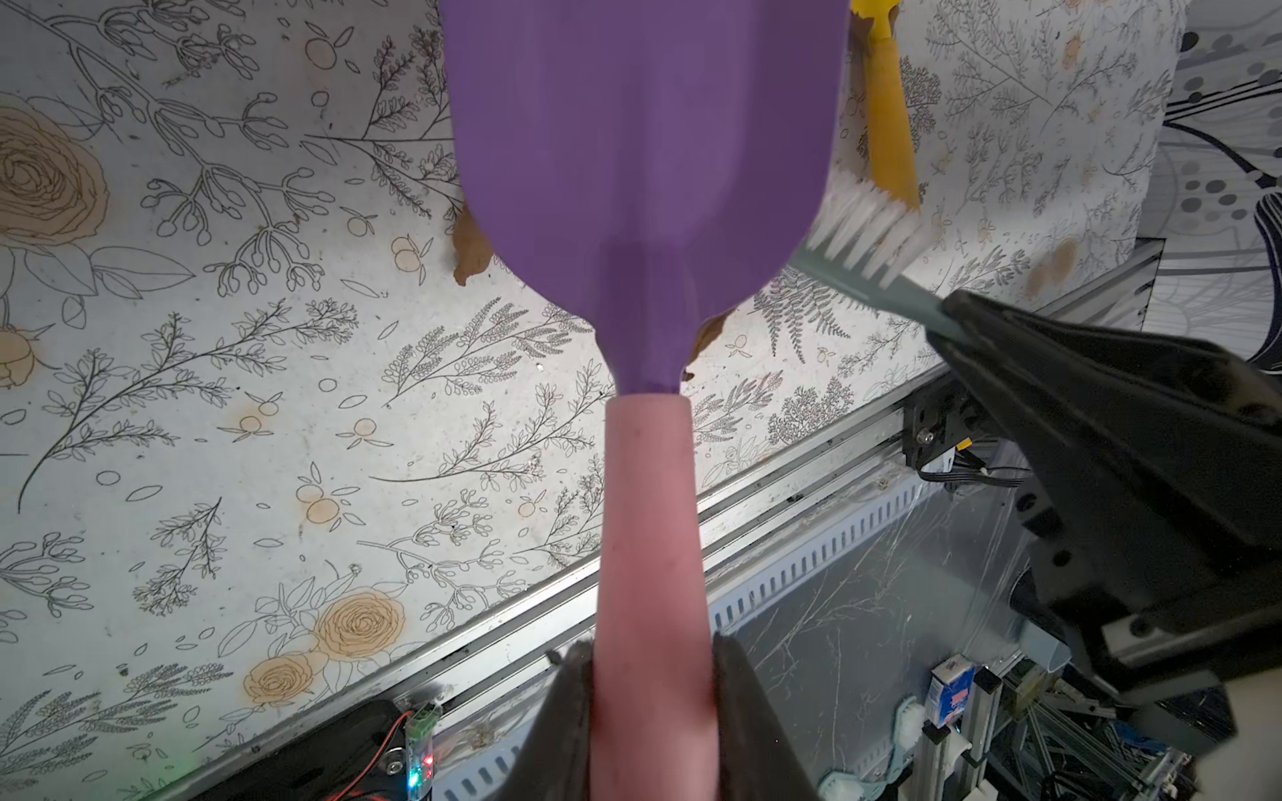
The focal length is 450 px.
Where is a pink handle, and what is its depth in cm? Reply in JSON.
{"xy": [652, 652], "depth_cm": 7.4}
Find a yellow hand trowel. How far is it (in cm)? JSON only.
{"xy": [892, 165], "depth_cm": 26.6}
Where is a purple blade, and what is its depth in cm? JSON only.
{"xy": [648, 121], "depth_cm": 8.7}
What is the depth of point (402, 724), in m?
0.27
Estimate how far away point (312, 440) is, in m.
0.20
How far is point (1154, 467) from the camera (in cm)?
10.2
